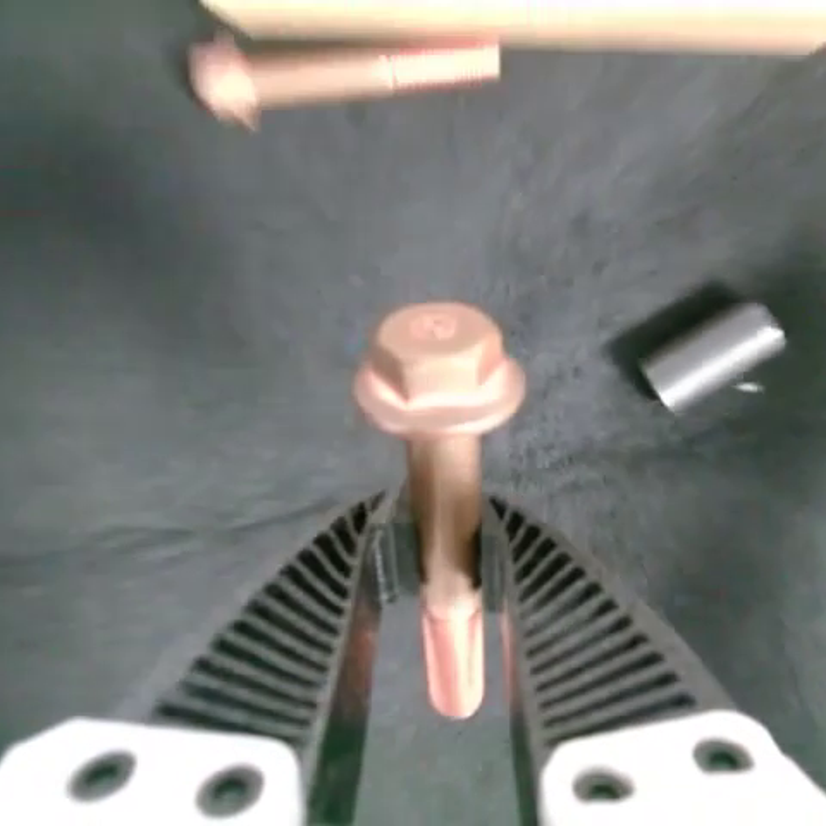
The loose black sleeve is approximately 0.6 inches in width.
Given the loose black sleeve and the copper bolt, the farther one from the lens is the loose black sleeve.
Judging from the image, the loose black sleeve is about 1.4 inches long.
